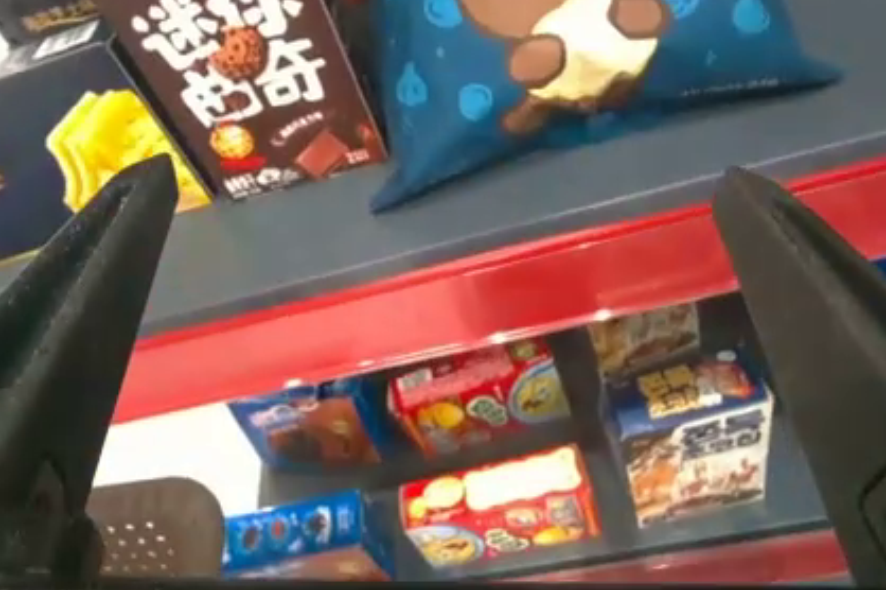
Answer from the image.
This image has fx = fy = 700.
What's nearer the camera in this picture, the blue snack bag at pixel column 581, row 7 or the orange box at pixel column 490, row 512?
The blue snack bag, by the look of it.
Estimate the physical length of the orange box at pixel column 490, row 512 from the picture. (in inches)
5.7 in or so.
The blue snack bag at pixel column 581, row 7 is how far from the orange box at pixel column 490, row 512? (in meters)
~0.406 m
